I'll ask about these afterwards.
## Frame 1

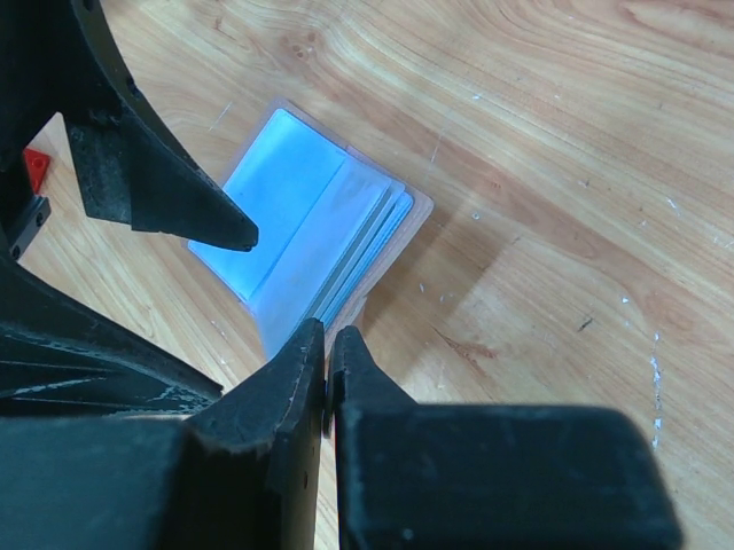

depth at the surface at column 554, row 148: 8.3 inches
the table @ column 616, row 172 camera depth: 7.9 inches
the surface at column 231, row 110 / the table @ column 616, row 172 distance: 8.5 inches
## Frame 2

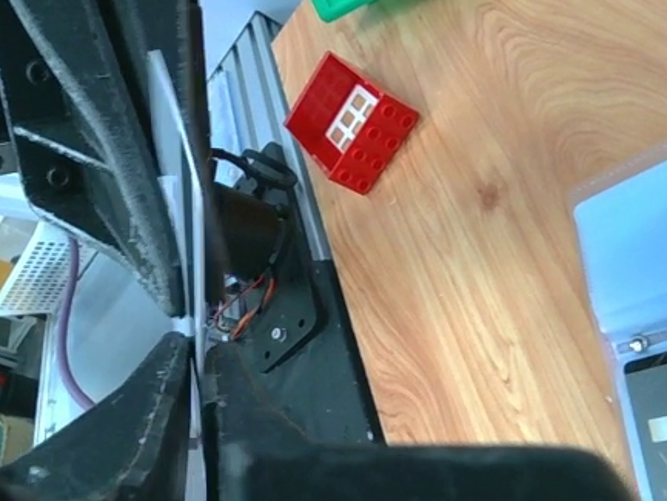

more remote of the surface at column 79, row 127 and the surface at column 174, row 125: the surface at column 79, row 127
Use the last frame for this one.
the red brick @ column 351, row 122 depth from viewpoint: 17.8 inches
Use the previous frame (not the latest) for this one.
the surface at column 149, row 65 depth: 13.2 inches
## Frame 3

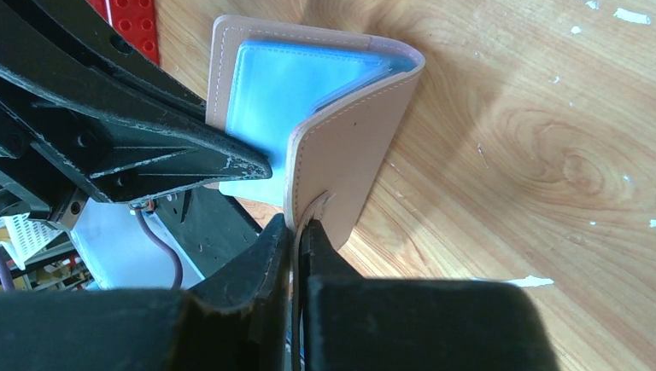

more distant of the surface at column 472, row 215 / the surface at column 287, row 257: the surface at column 472, row 215
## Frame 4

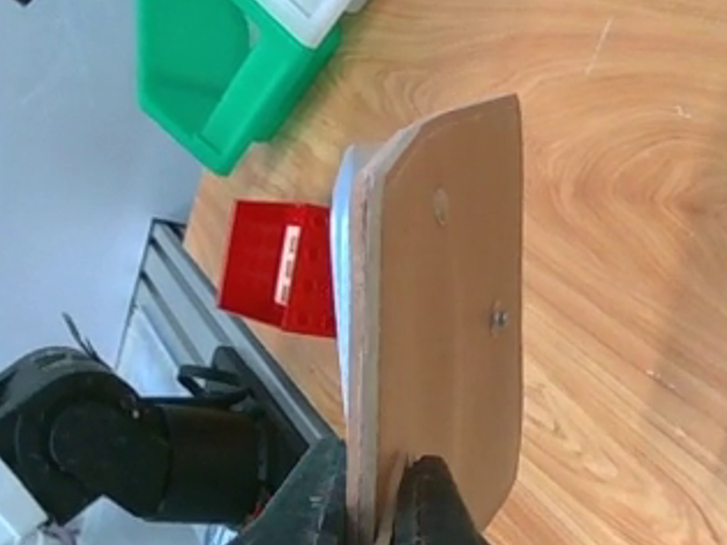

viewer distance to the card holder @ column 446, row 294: 5.7 inches
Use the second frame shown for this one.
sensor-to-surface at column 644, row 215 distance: 11.5 inches
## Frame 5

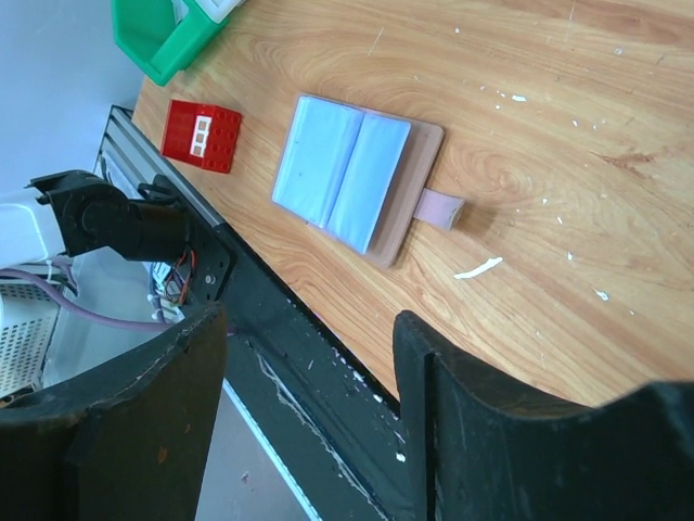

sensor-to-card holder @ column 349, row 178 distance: 14.1 inches
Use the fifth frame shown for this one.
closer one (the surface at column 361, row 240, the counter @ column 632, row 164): the counter @ column 632, row 164
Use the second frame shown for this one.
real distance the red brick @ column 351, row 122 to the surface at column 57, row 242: 20.4 inches
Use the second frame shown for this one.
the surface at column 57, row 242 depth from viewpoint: 32.0 inches
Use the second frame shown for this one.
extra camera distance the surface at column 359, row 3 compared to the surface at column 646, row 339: 8.6 inches
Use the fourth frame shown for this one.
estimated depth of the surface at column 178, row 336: 28.4 inches
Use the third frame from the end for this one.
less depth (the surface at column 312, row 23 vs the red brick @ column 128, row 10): the surface at column 312, row 23
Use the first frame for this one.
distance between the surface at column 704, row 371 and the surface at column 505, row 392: 2.8 inches
